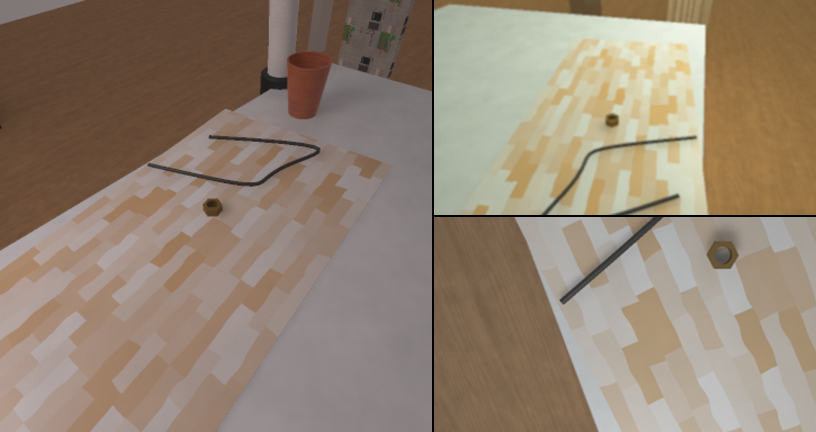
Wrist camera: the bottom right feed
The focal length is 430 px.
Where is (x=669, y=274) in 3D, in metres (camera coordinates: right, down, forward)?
(0.043, -0.049, 0.416)

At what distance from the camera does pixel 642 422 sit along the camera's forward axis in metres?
0.45

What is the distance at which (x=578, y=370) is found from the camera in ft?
1.46

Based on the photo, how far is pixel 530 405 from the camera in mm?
1362

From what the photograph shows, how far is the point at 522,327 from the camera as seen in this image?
51.99 inches

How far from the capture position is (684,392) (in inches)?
17.13

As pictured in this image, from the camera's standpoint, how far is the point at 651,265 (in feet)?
1.36

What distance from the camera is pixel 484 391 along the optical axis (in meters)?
1.37

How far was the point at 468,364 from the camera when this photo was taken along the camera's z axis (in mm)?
1359

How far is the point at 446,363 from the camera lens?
1.37 meters

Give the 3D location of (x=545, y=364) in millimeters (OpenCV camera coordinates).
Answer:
(-245, 125, 1334)

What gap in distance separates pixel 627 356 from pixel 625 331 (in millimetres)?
26

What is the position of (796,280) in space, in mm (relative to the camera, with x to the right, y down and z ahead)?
(167, -43, 404)
